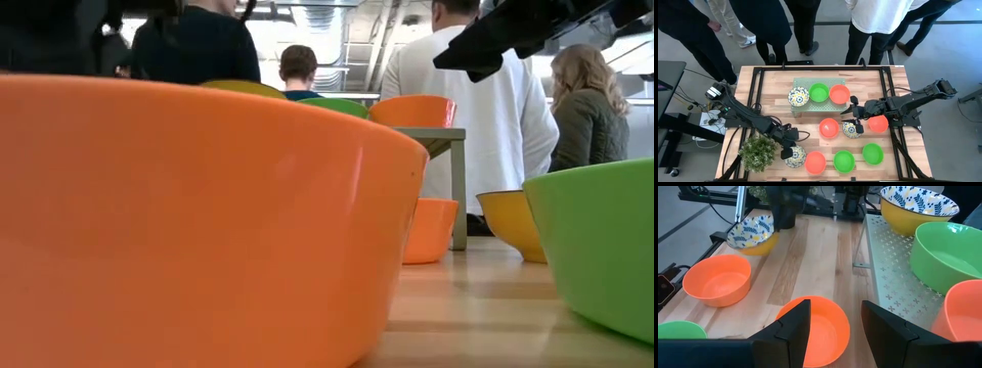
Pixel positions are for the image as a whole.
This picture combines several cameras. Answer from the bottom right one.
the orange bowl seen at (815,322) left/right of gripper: left
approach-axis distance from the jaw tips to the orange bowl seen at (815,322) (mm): 162
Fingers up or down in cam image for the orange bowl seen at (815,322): down
